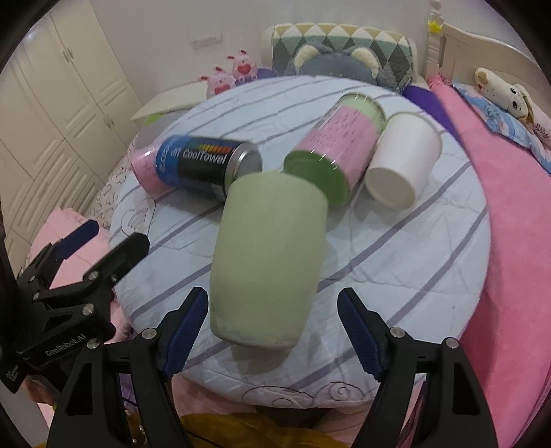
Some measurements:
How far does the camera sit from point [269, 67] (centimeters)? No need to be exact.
80 centimeters
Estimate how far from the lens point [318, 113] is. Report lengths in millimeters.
278 millimeters
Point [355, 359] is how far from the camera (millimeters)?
129 millimeters
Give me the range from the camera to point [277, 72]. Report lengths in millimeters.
791 millimeters
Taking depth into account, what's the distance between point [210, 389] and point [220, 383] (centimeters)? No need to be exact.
2 centimeters
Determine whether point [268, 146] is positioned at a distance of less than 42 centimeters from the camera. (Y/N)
Y
